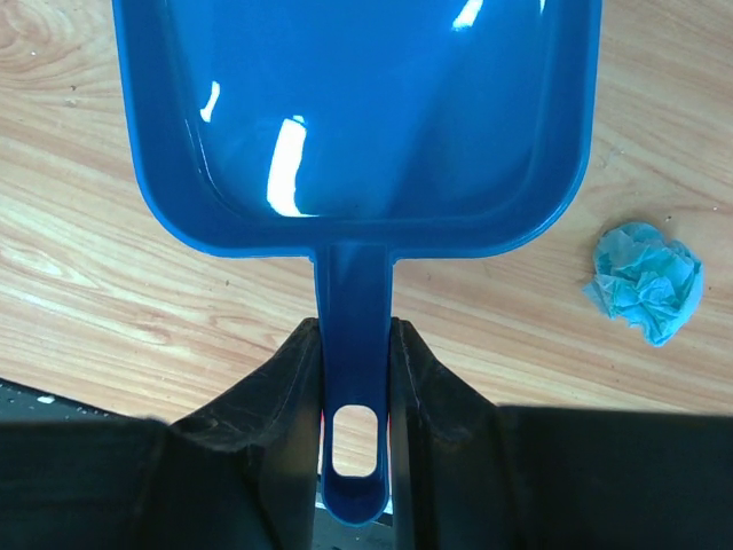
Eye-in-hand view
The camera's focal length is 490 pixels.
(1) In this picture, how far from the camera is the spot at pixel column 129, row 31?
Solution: 126 mm
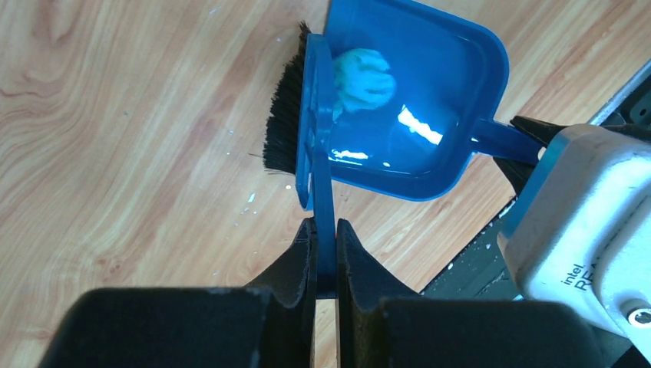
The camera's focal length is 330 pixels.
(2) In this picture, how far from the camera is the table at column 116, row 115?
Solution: 207 mm
